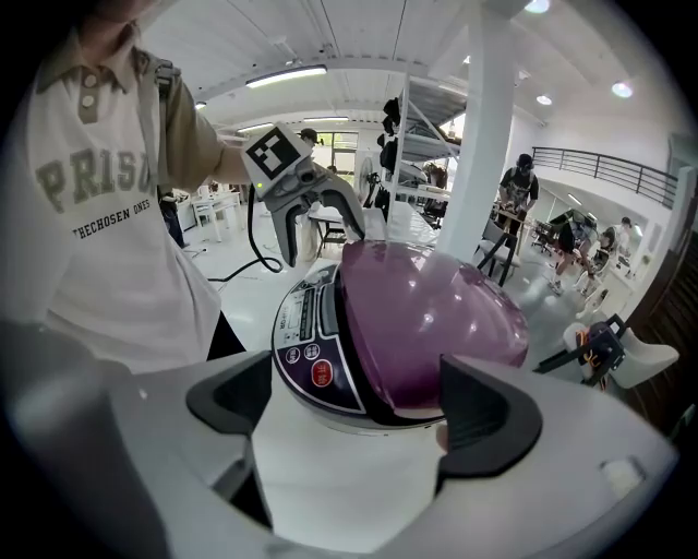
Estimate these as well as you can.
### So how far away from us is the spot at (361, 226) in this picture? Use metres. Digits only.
0.245

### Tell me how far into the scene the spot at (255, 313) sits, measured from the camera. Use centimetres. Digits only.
140.3

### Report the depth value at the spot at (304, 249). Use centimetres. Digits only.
194.7

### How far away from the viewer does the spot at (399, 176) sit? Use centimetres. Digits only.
153.0

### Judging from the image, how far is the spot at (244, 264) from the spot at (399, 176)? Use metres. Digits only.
2.273

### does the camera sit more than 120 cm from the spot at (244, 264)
yep

